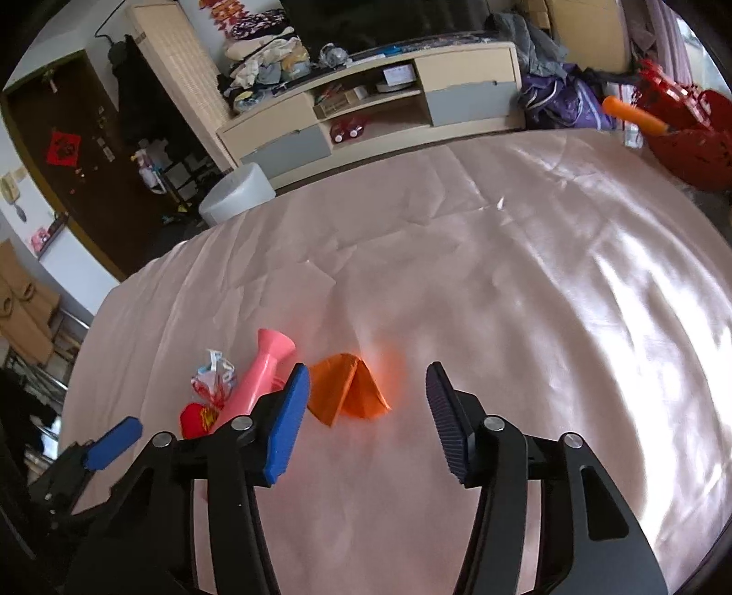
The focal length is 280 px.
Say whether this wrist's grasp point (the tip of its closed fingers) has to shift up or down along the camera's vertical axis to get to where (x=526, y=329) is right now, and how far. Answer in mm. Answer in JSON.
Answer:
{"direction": "up", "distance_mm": 20}

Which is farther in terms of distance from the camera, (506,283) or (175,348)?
(175,348)

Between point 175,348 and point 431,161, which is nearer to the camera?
point 175,348

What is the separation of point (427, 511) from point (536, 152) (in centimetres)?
34.2

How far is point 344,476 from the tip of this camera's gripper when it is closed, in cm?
5.8

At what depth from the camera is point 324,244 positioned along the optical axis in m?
0.253

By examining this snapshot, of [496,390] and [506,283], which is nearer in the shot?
[496,390]

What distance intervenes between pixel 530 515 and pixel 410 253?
19.0 centimetres

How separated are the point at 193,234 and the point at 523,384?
72.17 inches

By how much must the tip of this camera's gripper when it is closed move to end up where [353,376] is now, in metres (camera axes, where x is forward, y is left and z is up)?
(0.007, 0.007, -0.001)

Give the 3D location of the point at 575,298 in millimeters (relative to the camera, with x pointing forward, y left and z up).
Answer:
(141, -132, 2)

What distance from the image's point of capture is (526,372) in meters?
0.130

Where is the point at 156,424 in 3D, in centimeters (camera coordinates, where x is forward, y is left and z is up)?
(19.0, 19.4, -11.4)

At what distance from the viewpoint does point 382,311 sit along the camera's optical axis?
7.39 inches

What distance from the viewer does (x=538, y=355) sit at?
132mm

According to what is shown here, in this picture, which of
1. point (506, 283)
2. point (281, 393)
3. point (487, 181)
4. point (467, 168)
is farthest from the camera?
point (467, 168)

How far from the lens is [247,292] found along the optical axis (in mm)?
251

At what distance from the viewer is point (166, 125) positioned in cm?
121.6

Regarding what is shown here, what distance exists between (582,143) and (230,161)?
1451 millimetres

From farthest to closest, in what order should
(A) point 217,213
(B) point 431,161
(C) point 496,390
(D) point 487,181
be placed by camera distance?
1. (A) point 217,213
2. (B) point 431,161
3. (D) point 487,181
4. (C) point 496,390

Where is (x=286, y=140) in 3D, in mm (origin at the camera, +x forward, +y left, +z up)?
(1160, 378, 772)

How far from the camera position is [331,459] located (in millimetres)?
138

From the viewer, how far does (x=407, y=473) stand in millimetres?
122

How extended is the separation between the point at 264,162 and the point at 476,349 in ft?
4.663

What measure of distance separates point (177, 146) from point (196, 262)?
1.747 m

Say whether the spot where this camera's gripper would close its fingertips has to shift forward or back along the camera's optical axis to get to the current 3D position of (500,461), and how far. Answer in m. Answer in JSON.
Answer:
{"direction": "back", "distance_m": 0.071}

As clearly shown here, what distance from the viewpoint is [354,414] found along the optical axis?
150 mm
